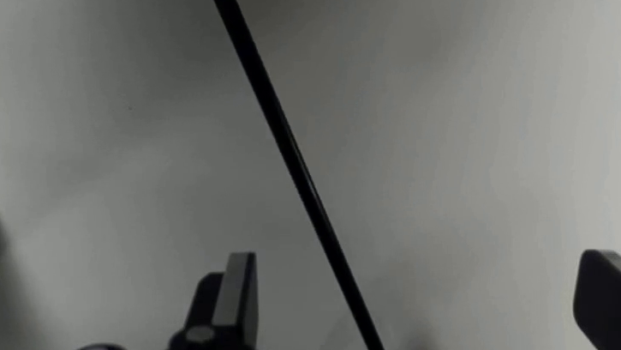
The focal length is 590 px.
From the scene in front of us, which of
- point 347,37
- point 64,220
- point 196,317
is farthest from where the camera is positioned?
point 347,37

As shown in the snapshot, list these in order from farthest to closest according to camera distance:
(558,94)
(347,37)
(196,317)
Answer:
(558,94) → (347,37) → (196,317)

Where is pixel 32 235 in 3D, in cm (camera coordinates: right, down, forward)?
(-9.6, 2.1, 20.0)

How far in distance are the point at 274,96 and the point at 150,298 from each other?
0.09 metres

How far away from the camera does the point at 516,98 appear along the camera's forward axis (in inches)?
10.21

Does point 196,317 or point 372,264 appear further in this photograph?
point 372,264

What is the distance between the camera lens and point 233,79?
0.22m

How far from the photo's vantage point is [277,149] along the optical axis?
0.23 meters

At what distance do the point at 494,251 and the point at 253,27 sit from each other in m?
0.14

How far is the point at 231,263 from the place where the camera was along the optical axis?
0.15m

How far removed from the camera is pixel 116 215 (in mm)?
208

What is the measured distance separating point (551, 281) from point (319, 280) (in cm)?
11.5

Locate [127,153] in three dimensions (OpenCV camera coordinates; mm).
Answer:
(-65, -8, 208)

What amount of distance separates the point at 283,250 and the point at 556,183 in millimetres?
132

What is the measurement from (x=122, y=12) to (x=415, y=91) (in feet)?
0.39

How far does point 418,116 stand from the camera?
0.24 meters

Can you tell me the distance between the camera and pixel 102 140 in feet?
0.67

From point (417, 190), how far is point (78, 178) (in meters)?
0.13

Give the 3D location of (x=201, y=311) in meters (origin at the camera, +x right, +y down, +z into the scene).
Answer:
(-0.024, 0.030, 0.126)

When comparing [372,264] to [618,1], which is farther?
[618,1]

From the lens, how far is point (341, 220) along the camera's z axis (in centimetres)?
23.7

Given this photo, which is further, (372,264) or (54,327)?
(372,264)

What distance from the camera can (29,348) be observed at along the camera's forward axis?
20.1 centimetres
